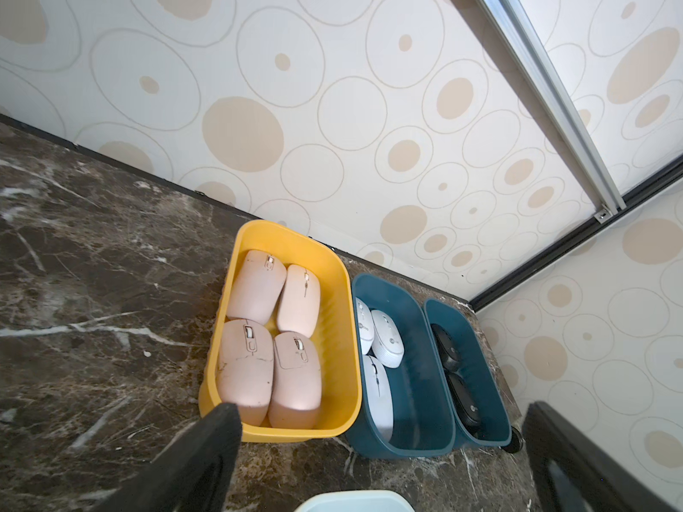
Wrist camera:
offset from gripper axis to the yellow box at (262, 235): 161mm to the left / 65mm down
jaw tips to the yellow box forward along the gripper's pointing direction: 299mm
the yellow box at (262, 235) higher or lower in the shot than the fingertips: higher
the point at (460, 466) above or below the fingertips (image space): below
